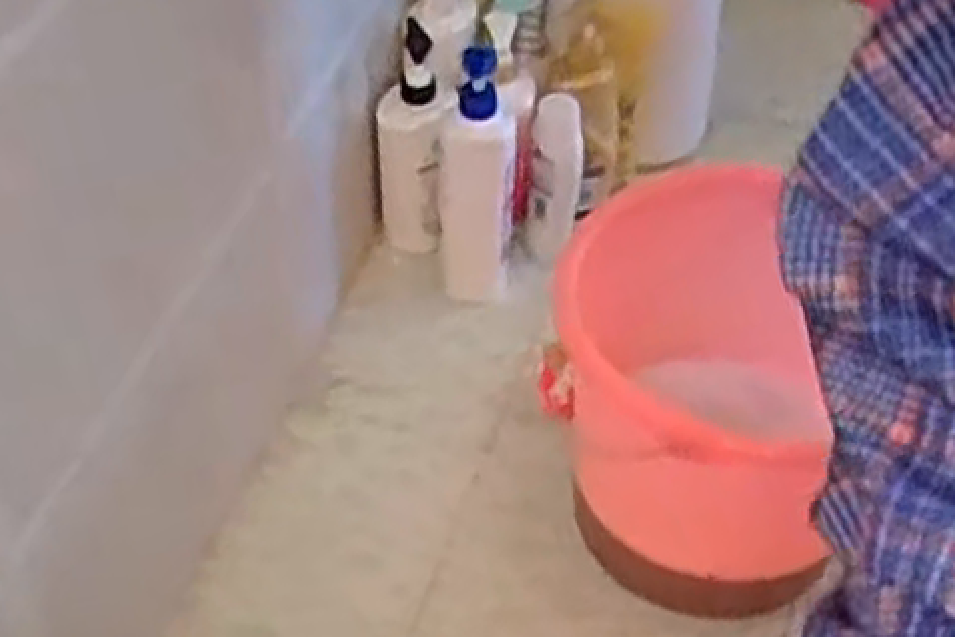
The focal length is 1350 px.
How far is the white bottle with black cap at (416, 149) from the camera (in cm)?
116.1
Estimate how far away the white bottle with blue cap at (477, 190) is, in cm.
114.0
